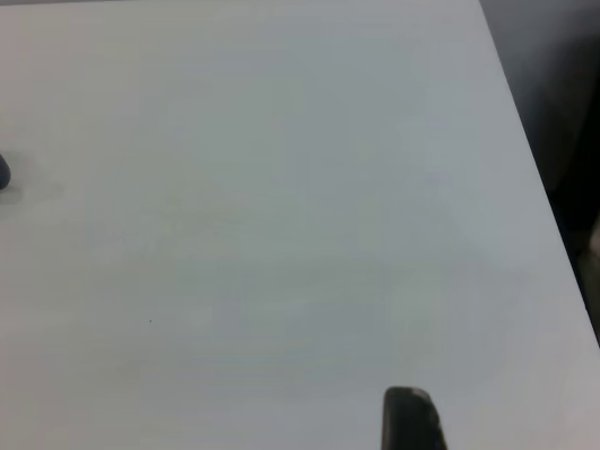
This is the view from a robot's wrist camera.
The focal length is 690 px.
Query: In this photo, does the spot at pixel x=229, y=93 lie less than 520 millimeters from the point the shot was taken from? Return a boolean.
Result: false
Query: Say whether the spot at pixel x=64, y=182 is located less than 300 millimeters from the camera that shot this. Return a boolean.
Result: false
Query: Judge whether the spot at pixel x=391, y=139 lies more than 1000 millimeters away from the camera. Return a boolean.
Result: false
Query: Can you see whether the spot at pixel x=296, y=198 or the spot at pixel x=287, y=366 is farther from the camera?
Result: the spot at pixel x=296, y=198
Query: Looking at this photo, what's the depth of the spot at pixel x=184, y=392, in millimetres?
Result: ~498 millimeters
Query: Find the real distance, not the image one, between the spot at pixel x=229, y=93 and the spot at pixel x=287, y=366. Answer in millimetres.
Result: ~293 millimeters
Query: Let me know the depth of the spot at pixel x=592, y=416. Answer in millimetres.
Result: ~494 millimeters
